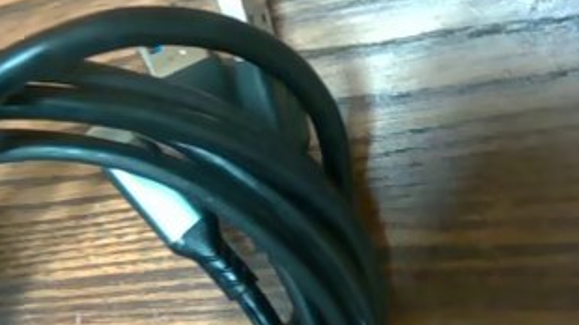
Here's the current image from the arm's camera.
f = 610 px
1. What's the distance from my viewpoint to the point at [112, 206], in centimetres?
Somewhere near 13.5 centimeters.
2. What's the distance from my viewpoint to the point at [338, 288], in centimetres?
Somewhere near 9.9 centimeters.
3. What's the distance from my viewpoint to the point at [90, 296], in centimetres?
Somewhere near 14.0 centimeters.
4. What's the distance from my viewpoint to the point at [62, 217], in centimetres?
Somewhere near 14.0 centimeters.
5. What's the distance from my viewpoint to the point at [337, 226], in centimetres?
Somewhere near 9.8 centimeters.
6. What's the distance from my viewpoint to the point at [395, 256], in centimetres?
Somewhere near 11.6 centimeters.
